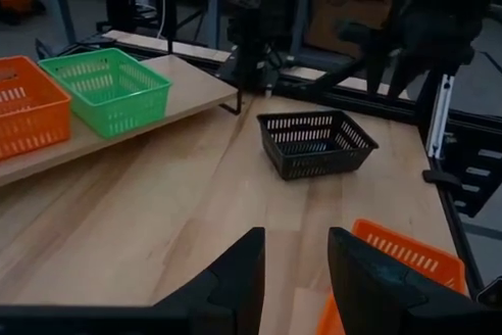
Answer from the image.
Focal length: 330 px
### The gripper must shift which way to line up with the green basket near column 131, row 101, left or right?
Left.

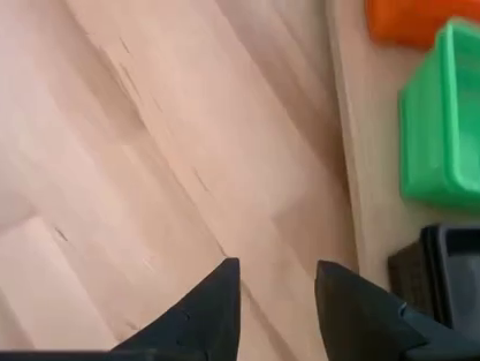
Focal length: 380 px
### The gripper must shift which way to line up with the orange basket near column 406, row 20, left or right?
Right.

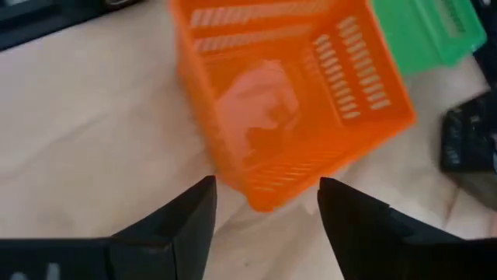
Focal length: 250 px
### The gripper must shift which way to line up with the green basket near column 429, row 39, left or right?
Right.

